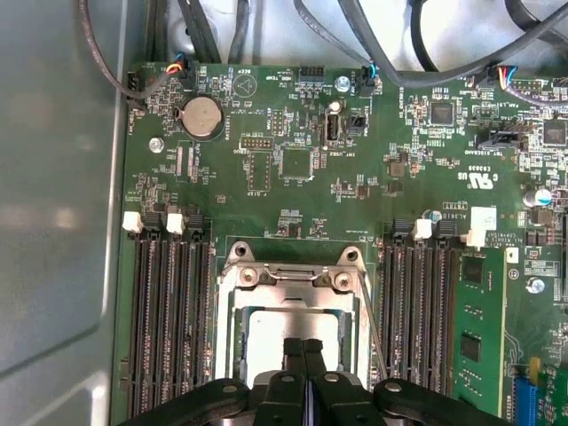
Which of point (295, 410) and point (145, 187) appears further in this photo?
point (145, 187)

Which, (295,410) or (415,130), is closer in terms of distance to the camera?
(295,410)

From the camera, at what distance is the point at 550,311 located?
17.5cm

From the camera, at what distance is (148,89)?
0.546ft

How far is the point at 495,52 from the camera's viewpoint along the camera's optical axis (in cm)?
17.0

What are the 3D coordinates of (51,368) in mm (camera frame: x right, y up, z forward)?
(-89, -58, 134)

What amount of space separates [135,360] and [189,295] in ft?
0.140

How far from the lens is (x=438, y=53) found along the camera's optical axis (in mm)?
195

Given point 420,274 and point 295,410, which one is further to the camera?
point 420,274

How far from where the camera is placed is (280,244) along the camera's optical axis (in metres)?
0.178

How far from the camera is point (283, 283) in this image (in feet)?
0.561

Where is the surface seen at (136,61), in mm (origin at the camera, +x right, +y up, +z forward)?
(-77, 83, 186)

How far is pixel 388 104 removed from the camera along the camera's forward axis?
0.592 ft

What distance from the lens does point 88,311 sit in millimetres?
158

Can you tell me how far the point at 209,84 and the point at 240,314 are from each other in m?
0.118

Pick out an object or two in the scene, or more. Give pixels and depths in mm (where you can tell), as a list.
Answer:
- round silver coin battery (201, 117): 175 mm
- thin bright wire lever (371, 319)
- green motherboard (293, 133): 180 mm
- thin silvery-dark metal cpu cover (293, 277): 171 mm

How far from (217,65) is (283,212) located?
0.276 ft

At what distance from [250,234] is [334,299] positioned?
0.052 metres
